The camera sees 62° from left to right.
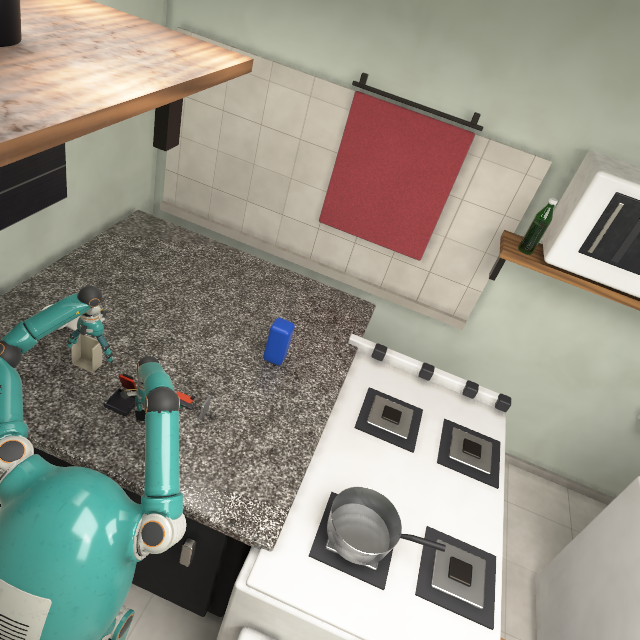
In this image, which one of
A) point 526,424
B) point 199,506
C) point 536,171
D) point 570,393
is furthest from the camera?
point 526,424

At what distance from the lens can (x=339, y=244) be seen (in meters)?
2.983

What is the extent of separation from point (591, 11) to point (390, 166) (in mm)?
1014

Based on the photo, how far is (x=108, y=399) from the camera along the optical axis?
192.8 cm

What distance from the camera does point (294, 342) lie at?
8.103 feet

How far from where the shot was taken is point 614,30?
2.138 m

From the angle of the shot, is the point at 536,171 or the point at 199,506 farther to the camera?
the point at 536,171

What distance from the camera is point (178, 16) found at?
262.1 centimetres

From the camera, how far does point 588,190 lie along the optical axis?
82.48 inches

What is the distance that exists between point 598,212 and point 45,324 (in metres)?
2.064

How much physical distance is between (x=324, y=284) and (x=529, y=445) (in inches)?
67.17

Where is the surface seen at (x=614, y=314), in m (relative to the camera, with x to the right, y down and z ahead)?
(1.531, -0.029, 2.758)

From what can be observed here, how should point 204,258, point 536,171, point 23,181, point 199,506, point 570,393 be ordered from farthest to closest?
point 570,393 → point 204,258 → point 536,171 → point 23,181 → point 199,506

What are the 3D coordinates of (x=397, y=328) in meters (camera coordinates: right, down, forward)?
(0.468, 0.051, 3.206)

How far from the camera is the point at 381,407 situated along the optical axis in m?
2.284

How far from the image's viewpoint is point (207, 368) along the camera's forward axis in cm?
220.1

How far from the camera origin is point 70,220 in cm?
254.0

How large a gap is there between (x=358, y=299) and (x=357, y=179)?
0.631 meters

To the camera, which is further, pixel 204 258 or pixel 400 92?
pixel 204 258

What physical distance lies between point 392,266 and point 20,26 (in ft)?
6.831

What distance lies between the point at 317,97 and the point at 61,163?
3.979ft

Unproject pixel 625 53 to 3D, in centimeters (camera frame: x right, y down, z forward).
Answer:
(124.8, -108.8, 216.7)
